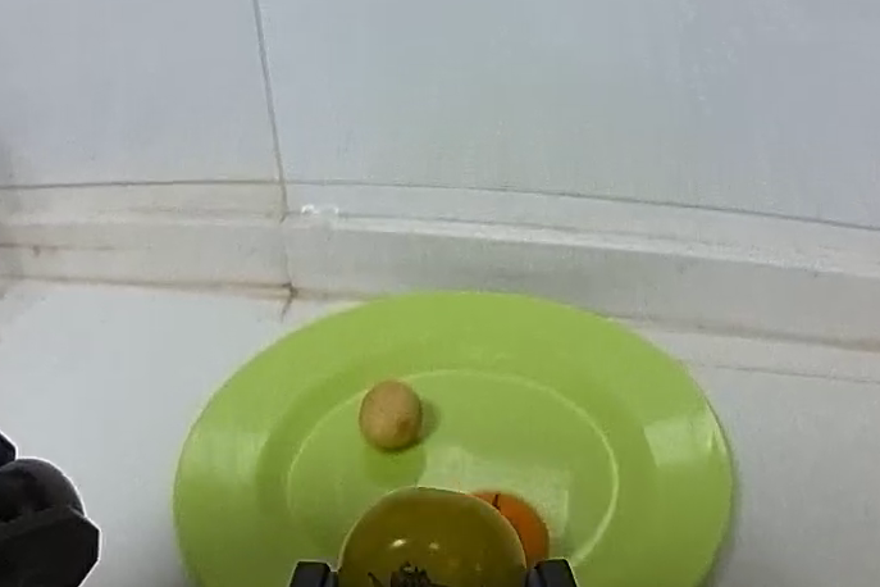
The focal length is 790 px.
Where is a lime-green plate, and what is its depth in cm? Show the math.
Location: (664, 427)
Opposite edges: (179, 462), (731, 470)
Apparent size = sqrt((731 - 179)^2 + (470 - 462)^2) = 552 px
Real size: about 21.8 cm
Depth = focal length * real size / apparent size = 790 * 21.8 / 552 = 31.2 cm
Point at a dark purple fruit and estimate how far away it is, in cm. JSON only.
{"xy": [42, 478], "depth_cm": 14.8}
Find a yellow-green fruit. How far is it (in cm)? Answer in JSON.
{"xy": [433, 577], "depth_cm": 11.3}
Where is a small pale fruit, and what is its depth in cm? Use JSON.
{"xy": [391, 414], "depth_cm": 31.5}
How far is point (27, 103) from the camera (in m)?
0.42
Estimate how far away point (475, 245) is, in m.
0.39
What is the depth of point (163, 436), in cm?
35.0
